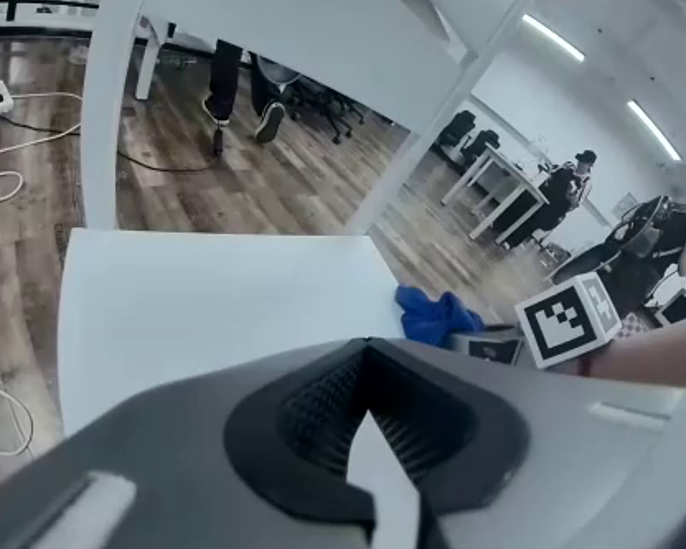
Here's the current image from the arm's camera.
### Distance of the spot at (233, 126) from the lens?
About 45.9 in.

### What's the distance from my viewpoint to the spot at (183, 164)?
32.9 in from the camera.

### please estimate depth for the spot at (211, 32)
It's 4.1 in away.

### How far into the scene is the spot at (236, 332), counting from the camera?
8.8 in or so.

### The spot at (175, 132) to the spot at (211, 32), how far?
44.6 in

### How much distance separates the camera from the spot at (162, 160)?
30.7 in from the camera.

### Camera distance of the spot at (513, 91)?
128.0 in.

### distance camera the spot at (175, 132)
35.1 in.

